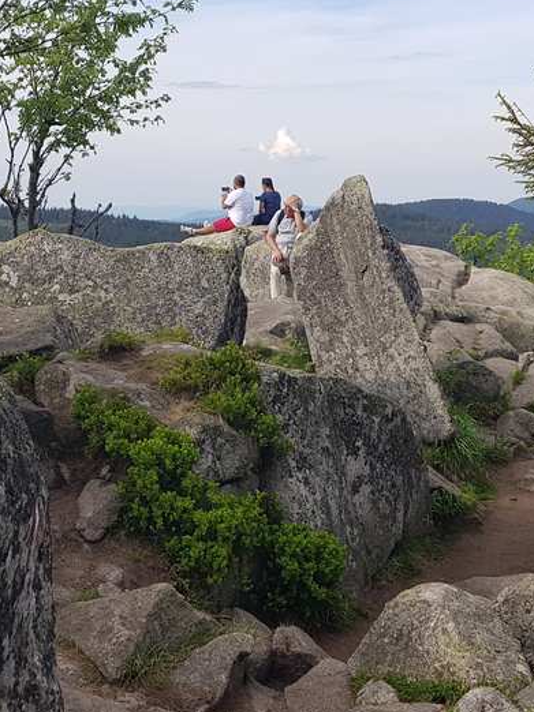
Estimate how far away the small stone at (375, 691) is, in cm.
821.9
